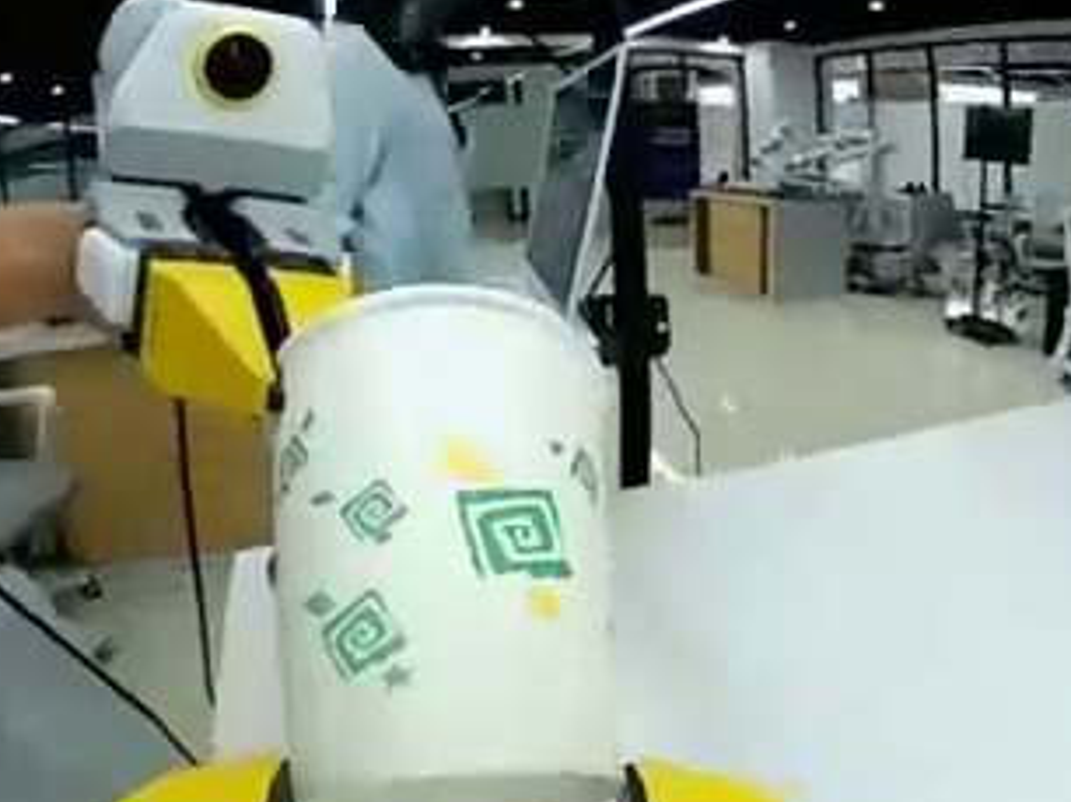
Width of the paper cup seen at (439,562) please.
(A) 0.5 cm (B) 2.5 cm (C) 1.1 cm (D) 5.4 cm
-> D
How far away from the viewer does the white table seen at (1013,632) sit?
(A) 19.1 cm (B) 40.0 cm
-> B
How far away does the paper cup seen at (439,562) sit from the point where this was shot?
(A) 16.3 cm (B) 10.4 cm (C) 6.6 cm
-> B
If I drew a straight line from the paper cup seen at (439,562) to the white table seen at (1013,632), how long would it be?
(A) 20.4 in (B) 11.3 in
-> A
